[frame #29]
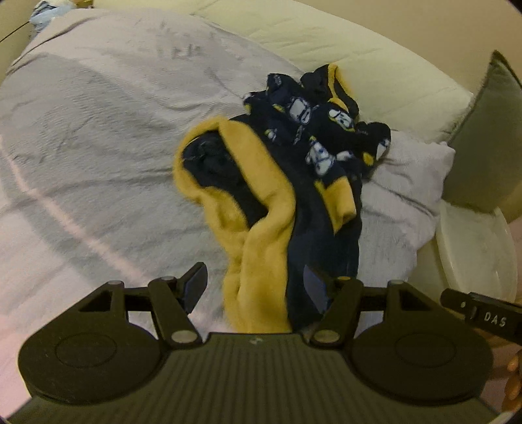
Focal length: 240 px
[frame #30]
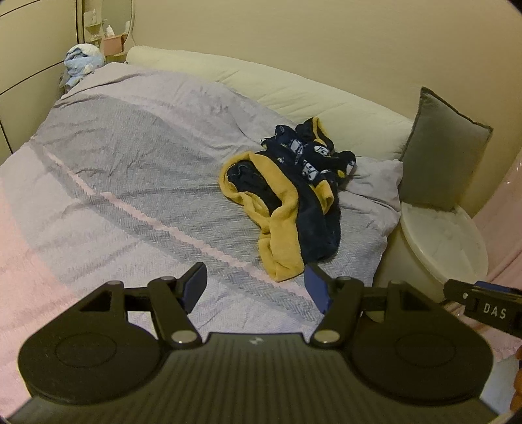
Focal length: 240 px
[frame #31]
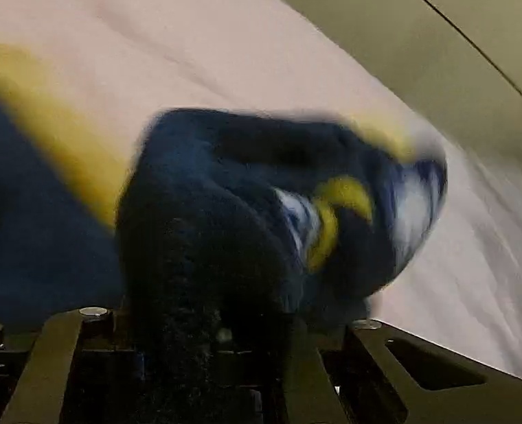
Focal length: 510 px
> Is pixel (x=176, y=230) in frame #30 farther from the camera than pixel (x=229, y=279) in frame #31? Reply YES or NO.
YES.
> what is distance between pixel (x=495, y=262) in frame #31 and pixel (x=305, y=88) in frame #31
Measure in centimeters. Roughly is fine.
41 centimetres.
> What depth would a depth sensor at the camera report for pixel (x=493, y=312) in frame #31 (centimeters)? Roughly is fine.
64 centimetres.
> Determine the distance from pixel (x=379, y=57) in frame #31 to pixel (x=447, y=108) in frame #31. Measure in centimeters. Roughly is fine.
34 centimetres.
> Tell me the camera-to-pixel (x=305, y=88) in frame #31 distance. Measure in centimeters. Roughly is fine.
72 centimetres.
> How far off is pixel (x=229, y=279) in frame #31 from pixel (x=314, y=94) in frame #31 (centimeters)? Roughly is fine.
66 centimetres.
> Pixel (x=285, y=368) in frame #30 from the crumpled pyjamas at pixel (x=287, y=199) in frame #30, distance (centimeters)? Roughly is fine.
59 centimetres.
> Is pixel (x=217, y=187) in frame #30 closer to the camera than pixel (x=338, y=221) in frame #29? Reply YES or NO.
NO.
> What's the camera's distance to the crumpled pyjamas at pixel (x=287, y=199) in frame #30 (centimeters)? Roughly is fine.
63 centimetres.
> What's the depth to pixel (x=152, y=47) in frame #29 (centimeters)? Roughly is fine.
42 centimetres.
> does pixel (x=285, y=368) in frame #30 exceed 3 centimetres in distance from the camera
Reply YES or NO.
YES.
